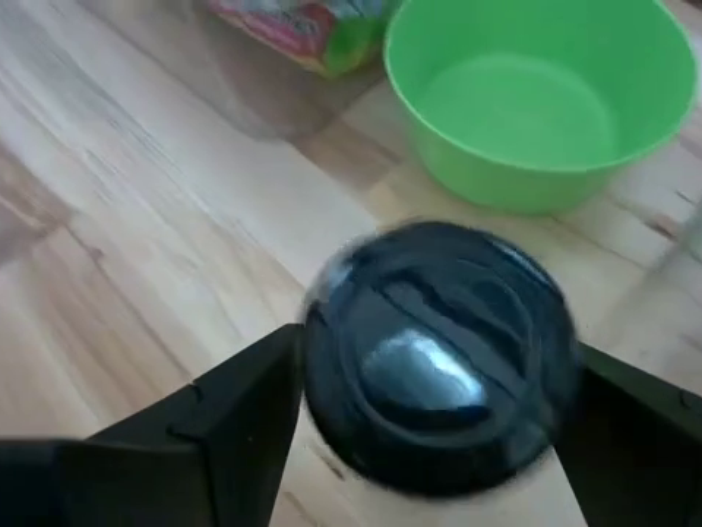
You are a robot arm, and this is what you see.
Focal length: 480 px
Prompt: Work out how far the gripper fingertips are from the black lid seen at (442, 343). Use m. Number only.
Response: 0.034

